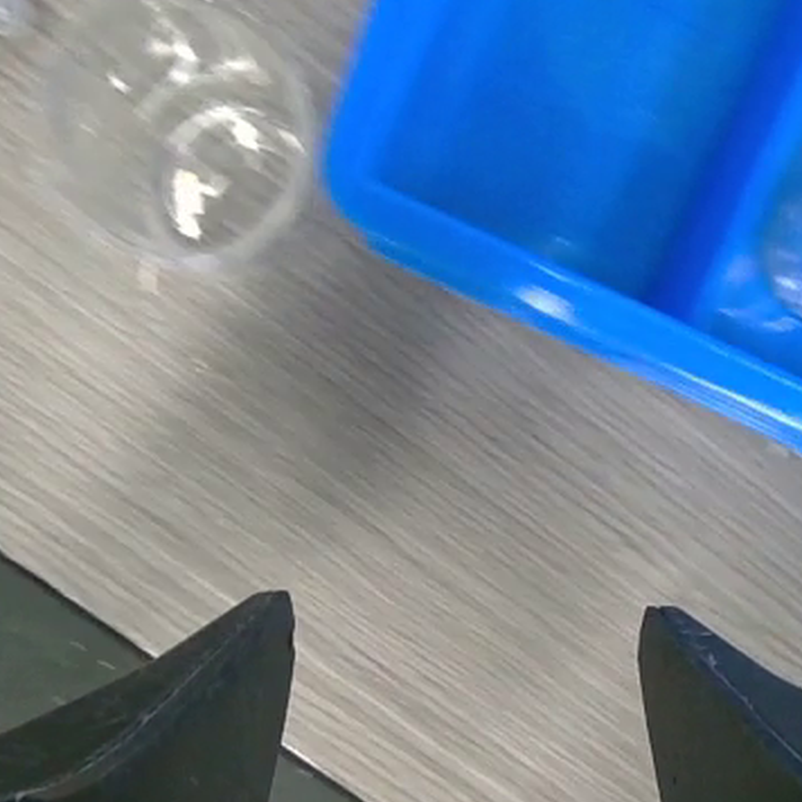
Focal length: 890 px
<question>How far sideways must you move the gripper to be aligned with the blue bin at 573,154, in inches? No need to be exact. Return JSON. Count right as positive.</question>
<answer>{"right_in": 1}</answer>
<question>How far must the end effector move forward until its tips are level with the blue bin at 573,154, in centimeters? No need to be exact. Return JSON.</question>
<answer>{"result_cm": 16}</answer>
